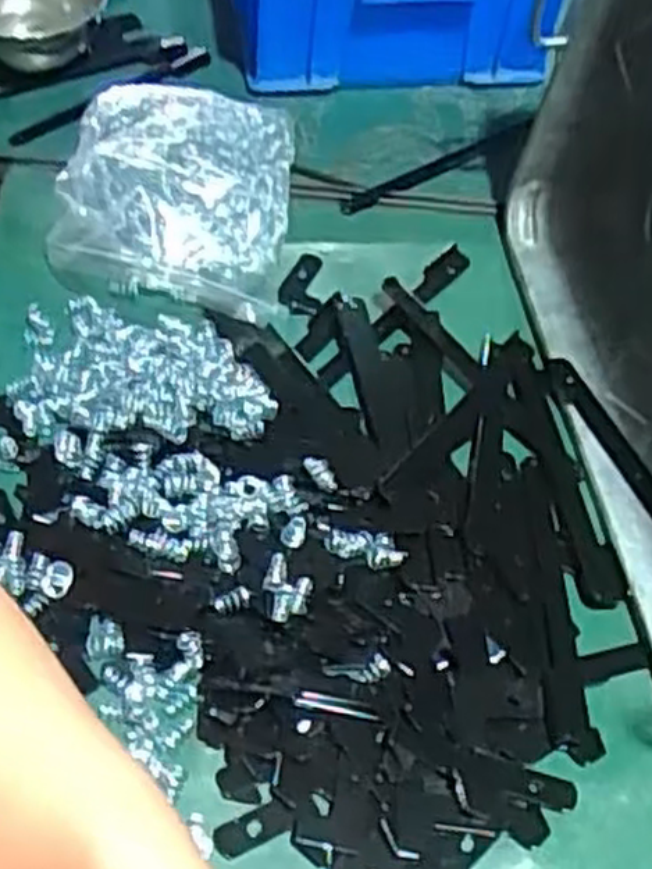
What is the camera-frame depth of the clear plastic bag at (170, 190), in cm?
83.1
